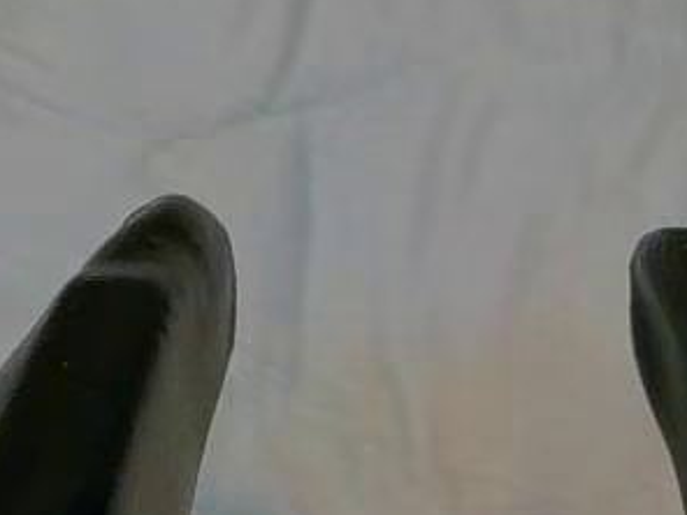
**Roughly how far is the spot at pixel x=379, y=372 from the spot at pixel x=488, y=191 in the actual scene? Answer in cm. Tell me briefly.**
approx 6.1 cm

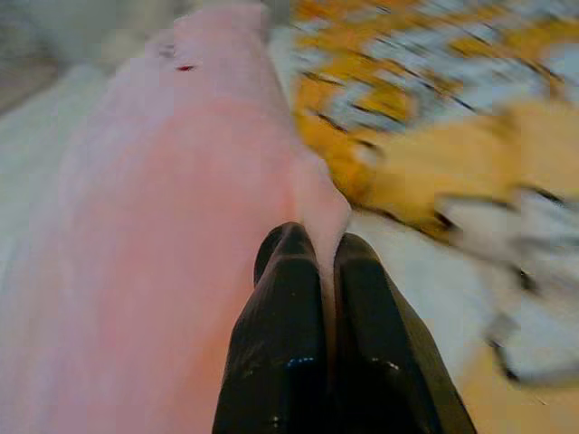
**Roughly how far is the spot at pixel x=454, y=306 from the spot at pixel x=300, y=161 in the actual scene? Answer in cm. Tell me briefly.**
approx 22.1 cm

